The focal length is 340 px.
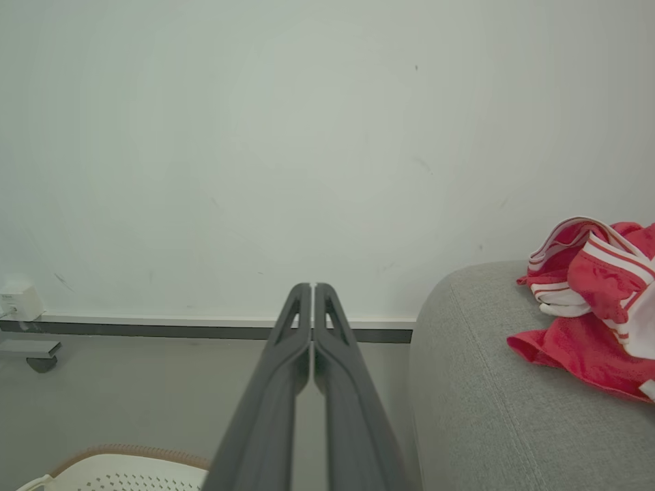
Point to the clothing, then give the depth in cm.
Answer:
(645, 320), 24.7 cm

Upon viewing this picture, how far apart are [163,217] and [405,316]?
601 mm

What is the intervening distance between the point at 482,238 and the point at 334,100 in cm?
39.8

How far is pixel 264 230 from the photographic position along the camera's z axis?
0.726 meters

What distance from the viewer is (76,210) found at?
74.7 centimetres

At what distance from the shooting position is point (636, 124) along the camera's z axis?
577mm

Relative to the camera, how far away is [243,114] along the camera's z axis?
63.5cm

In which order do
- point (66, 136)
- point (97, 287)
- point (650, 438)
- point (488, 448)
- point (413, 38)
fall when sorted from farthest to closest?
point (97, 287), point (66, 136), point (413, 38), point (488, 448), point (650, 438)

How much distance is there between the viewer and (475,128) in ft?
1.996

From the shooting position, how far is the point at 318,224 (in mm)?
709

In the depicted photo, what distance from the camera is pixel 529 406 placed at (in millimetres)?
255

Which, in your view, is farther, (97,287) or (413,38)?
(97,287)

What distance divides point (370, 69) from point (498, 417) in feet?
1.809

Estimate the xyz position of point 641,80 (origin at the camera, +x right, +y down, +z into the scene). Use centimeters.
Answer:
(51.3, -27.0, 55.0)

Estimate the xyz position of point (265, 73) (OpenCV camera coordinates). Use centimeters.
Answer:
(-11.2, -30.4, 60.5)

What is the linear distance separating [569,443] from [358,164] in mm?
535

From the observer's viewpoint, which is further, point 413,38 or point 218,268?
point 218,268

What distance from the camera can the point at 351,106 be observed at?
61.3 centimetres
